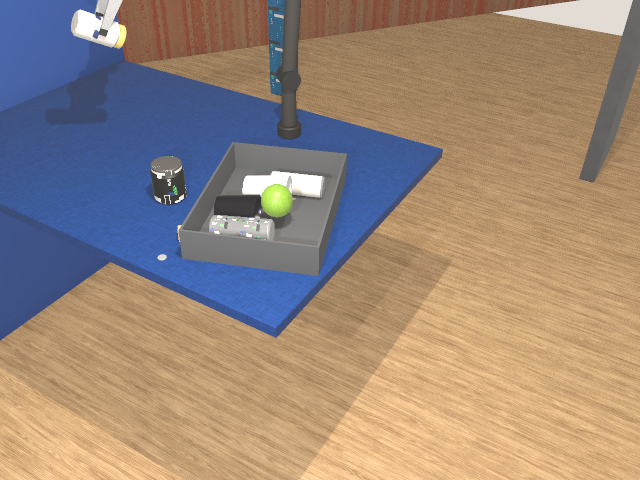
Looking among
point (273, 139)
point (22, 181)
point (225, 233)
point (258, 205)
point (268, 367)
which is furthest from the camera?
point (268, 367)

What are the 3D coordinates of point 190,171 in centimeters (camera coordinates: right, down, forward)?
(-34.0, -18.0, 167.2)

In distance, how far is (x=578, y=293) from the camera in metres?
2.47

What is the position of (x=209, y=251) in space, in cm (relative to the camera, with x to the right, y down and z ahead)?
(-23.5, 2.4, 135.1)

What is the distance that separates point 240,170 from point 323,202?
0.864 ft

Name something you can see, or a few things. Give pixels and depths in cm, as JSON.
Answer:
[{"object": "can", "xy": [305, 184], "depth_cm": 154.4}]

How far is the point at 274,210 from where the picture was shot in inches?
55.72

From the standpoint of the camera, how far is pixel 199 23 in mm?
4316

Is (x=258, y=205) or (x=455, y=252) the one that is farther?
(x=455, y=252)

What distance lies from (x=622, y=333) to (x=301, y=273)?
1506mm

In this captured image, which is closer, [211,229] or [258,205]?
[211,229]

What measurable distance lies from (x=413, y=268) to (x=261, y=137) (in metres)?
1.01

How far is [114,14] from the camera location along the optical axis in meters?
1.46

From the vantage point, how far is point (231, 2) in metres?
4.33

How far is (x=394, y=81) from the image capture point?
13.493ft

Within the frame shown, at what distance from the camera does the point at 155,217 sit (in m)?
1.50

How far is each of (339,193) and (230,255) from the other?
0.34 meters

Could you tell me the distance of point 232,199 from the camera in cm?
142.8
